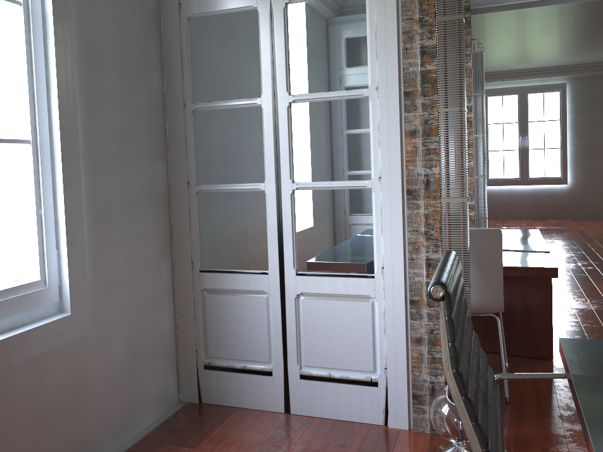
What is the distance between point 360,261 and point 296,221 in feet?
1.23

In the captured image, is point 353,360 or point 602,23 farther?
point 602,23

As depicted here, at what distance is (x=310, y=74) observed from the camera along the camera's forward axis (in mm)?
2695

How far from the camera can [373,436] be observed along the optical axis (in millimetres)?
2660

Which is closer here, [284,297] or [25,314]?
[25,314]

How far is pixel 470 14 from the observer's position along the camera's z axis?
5825 mm

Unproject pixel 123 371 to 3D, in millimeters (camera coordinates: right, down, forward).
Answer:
(-841, 689, 2689)

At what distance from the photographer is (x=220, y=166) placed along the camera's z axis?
9.57 feet

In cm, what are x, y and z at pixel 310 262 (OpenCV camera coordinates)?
(4, 18, 281)

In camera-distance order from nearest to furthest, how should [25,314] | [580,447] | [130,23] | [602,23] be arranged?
[25,314]
[580,447]
[130,23]
[602,23]

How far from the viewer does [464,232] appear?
248cm

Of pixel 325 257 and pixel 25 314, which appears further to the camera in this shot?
pixel 325 257

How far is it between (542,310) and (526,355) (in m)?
0.31

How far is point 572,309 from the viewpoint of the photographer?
15.3 feet

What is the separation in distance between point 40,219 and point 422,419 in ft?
6.27

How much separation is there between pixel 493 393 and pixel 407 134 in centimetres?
140

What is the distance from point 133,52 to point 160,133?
1.44 ft

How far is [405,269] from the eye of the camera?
8.65 ft

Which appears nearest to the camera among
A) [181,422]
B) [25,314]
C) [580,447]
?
[25,314]

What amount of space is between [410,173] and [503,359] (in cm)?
115

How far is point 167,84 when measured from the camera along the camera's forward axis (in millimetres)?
2936

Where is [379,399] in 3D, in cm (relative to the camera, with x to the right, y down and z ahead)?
(37, 83, 275)

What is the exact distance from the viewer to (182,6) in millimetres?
2868
